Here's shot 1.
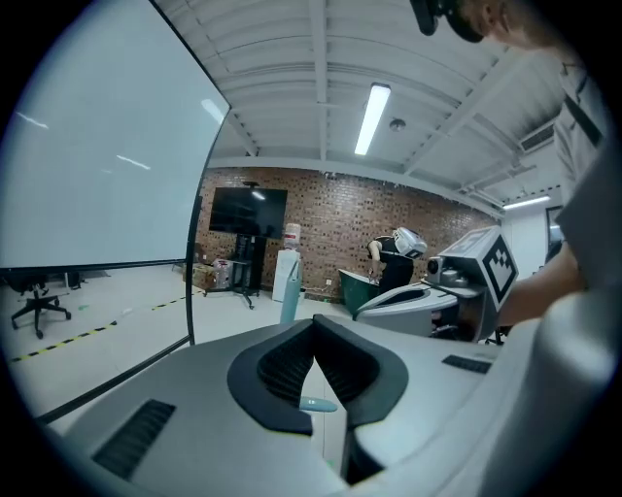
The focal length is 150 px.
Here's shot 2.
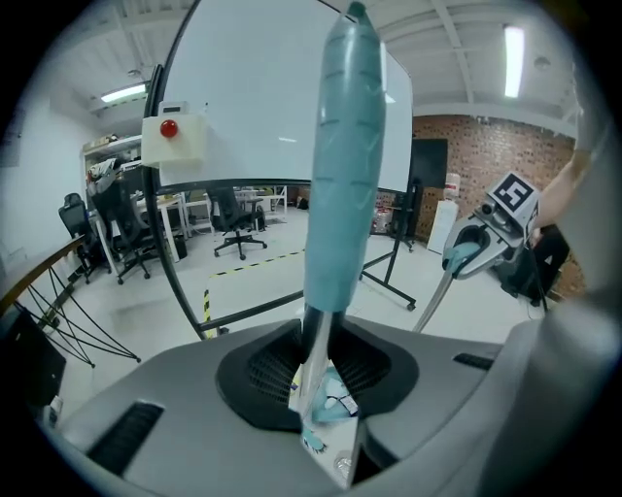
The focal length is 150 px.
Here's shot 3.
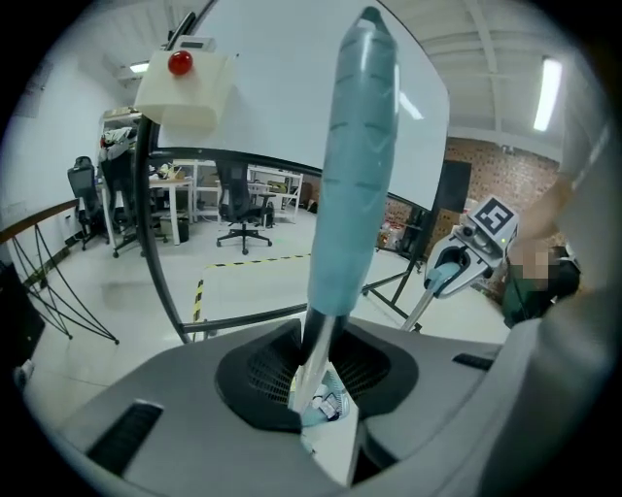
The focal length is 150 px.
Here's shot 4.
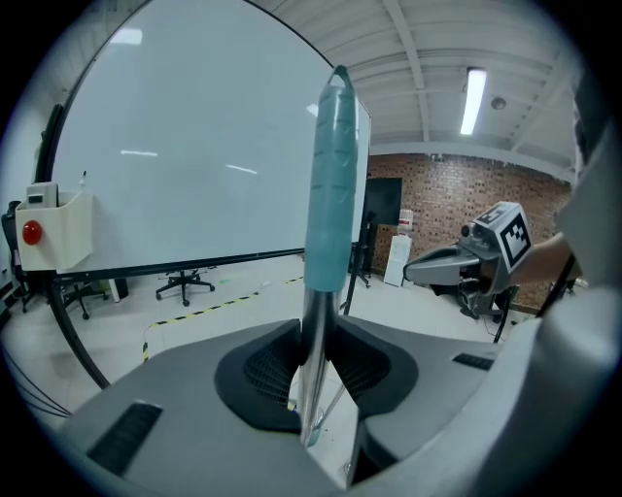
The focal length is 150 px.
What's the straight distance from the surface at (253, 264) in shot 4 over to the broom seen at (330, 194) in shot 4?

approximately 9.0 feet

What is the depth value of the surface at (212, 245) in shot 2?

approximately 6.3 feet

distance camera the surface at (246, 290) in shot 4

approximately 5.5 feet

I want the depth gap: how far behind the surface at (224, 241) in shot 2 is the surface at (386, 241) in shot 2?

approximately 1.4 feet

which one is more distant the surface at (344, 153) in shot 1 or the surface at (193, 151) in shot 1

the surface at (344, 153) in shot 1

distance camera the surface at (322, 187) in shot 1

approximately 8.4 feet

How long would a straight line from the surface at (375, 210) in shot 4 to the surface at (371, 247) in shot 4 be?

approximately 2.8 feet

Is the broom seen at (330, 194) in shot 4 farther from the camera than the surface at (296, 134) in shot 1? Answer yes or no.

no

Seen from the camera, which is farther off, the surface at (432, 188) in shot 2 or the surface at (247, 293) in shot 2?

the surface at (432, 188) in shot 2

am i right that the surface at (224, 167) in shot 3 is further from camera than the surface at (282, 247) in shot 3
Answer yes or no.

no

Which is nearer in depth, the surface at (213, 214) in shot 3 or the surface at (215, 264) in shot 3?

the surface at (215, 264) in shot 3

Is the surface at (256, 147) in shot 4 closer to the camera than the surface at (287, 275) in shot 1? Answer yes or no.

yes

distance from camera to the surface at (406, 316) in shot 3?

approximately 3.0 feet

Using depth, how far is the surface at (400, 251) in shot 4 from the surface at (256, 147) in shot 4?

approximately 8.0 feet

